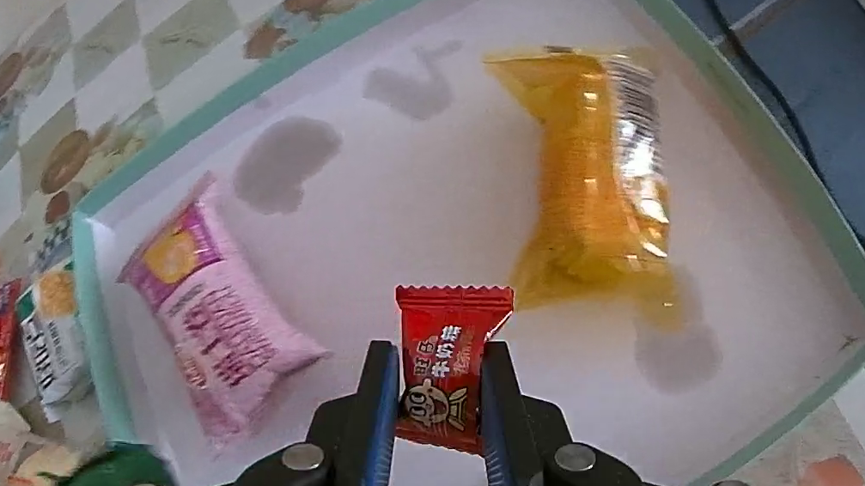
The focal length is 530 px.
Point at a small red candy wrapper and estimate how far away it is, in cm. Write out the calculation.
Pixel: (447, 352)
Endpoints: (454, 286), (454, 450)
Size in the image = 450 - 286 = 164 px
Actual size: about 3.9 cm
Distance from the camera = focal length * actual size / size in the image = 530 * 3.9 / 164 = 12.6 cm
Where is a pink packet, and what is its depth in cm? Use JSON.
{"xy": [225, 318], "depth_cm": 18.0}
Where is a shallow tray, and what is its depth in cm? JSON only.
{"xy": [747, 94], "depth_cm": 17.4}
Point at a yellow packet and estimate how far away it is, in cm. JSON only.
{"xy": [593, 197], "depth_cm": 15.4}
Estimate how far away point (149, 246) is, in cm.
20.5
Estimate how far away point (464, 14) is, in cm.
24.5
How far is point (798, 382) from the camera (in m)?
0.161
